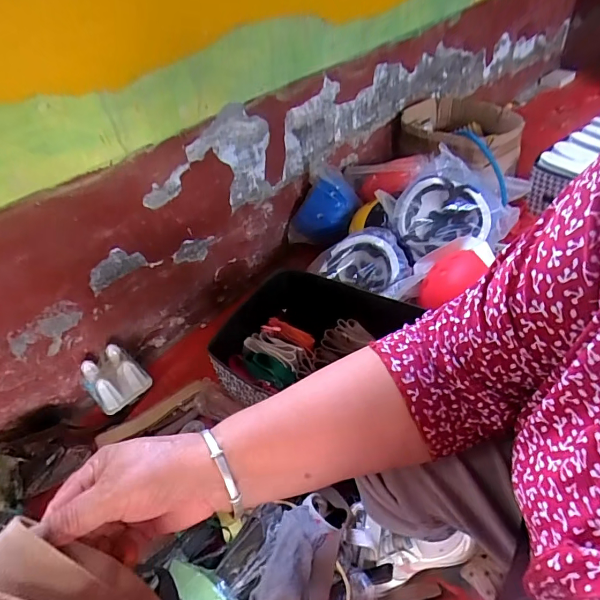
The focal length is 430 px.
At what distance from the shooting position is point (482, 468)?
386 millimetres

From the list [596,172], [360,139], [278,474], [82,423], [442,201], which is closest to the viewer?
[596,172]

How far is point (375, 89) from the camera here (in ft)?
4.329

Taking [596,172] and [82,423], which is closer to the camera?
[596,172]

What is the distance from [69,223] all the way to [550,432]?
2.953ft

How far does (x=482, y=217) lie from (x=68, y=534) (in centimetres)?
108.0

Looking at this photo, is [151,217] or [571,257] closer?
[571,257]

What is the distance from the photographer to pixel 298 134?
119.6 centimetres

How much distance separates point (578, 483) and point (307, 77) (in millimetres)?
1126

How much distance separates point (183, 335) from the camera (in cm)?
119.6

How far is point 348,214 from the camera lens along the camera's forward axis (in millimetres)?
1266

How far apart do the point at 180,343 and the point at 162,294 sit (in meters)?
0.160

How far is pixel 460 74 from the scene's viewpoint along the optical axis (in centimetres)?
162.7

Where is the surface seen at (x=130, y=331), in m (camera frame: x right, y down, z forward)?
(-0.428, 0.081, 1.079)

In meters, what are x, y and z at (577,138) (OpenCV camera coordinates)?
(0.866, -0.505, 1.331)

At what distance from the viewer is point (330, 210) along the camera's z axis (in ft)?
4.179

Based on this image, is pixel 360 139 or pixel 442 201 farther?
pixel 360 139

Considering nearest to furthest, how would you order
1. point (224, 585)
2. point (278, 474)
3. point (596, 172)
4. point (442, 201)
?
1. point (596, 172)
2. point (278, 474)
3. point (224, 585)
4. point (442, 201)

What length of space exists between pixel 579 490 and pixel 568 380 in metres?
0.062

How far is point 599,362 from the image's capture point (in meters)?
0.224

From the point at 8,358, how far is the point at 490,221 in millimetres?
1147

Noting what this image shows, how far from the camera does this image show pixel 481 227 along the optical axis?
1090mm

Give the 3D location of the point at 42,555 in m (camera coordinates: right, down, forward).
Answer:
(-0.146, 0.145, 0.242)
